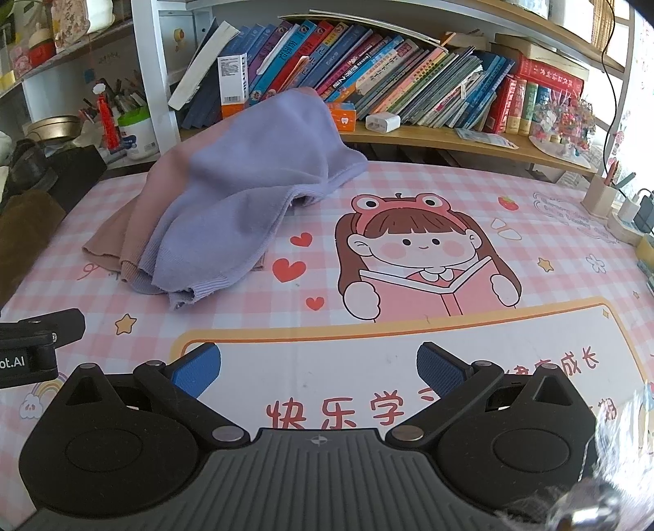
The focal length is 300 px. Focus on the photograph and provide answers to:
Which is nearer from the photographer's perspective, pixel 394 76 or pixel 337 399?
pixel 337 399

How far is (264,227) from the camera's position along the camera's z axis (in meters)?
0.318

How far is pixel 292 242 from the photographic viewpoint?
13.29 inches

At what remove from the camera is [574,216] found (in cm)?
39.8

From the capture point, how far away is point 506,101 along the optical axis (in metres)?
0.450

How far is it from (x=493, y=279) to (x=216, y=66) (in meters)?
0.543

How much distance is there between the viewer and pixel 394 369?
22.8 cm

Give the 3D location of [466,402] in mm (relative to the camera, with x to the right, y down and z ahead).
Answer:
(37, 32, 63)

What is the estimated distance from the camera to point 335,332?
0.836ft

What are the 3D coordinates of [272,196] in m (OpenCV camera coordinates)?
(-0.045, -0.078, 0.308)

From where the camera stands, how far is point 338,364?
0.767ft

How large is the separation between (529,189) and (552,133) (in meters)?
0.182

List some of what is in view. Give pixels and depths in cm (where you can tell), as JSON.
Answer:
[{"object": "pen holder", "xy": [601, 195]}, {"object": "mat", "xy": [409, 318], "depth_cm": 26.3}]

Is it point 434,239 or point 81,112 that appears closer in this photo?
point 434,239

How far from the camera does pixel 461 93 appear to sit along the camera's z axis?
1.522ft

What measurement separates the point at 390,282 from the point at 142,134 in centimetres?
55.2

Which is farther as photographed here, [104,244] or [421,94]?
[421,94]

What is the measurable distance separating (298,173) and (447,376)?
315 millimetres
